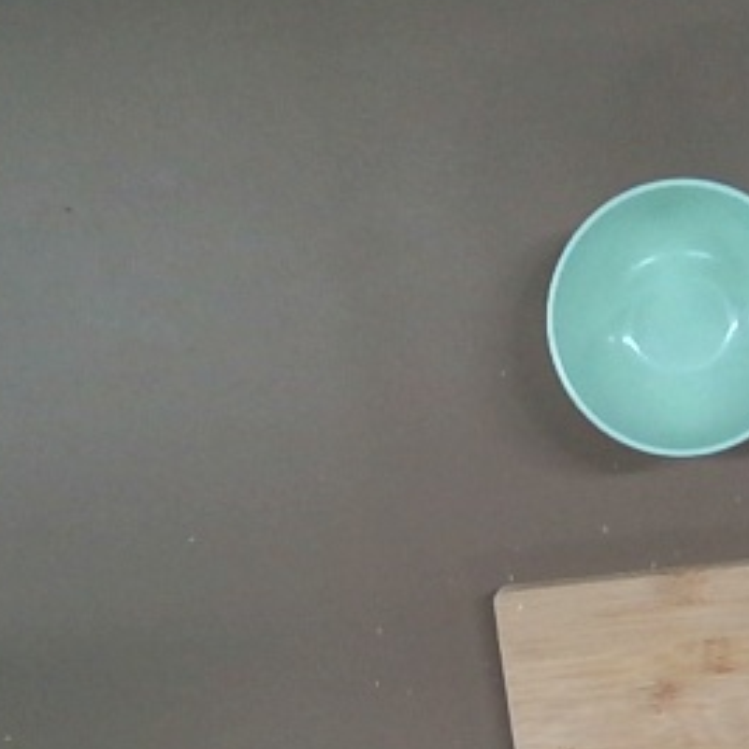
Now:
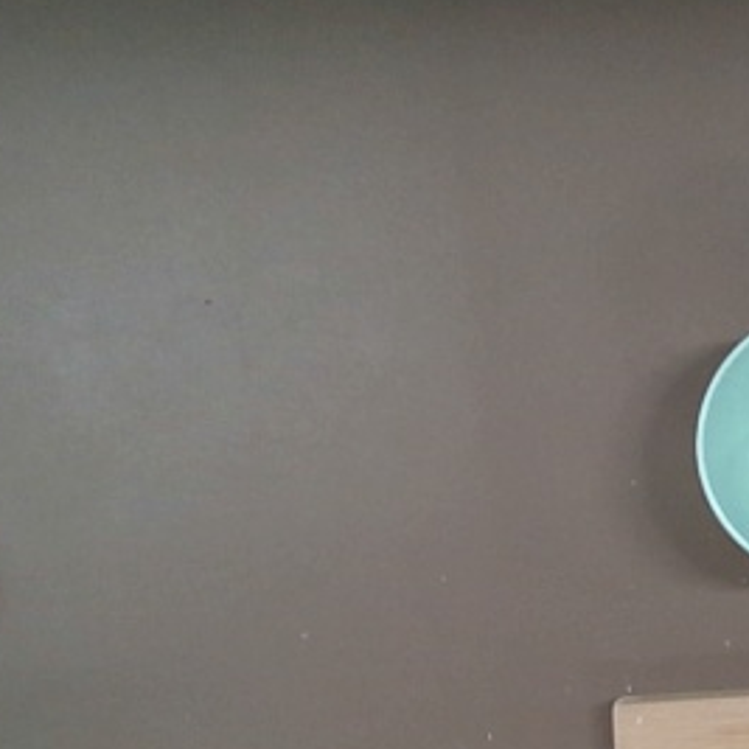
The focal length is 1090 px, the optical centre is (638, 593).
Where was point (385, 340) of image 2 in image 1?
[247, 241]
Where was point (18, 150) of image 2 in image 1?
out of view
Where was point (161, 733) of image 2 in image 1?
[60, 642]
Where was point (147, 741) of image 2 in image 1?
[47, 651]
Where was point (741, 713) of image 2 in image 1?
[619, 596]
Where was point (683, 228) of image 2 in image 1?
[534, 112]
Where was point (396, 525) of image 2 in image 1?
[272, 426]
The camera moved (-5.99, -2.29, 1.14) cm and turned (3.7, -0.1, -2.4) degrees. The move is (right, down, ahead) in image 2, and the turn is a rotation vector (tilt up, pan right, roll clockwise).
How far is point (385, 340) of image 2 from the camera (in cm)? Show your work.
Same point in image 1: (247, 241)
Lens distortion: small
Corrected for the turn = (247, 241) rotated by (-3.7, 0.1, 2.4) degrees = (270, 302)
Shift in x = 270 - 385 = -115 px
Pixels from centre = 270 - 638 = -368 px
Depth = (focal length × move right - pixels from centre × move ahead) / shift = (1090 × (-5.99) - (-368) × 1.14) / (-115) = (-6529.1 - (-419.52)) / (-115) = -6109.58 / (-115) = 53.1 cm
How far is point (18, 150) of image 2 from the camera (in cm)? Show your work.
Same point in image 1: out of view, so can't triangulate
Depth by eye ≈ 51.5 cm
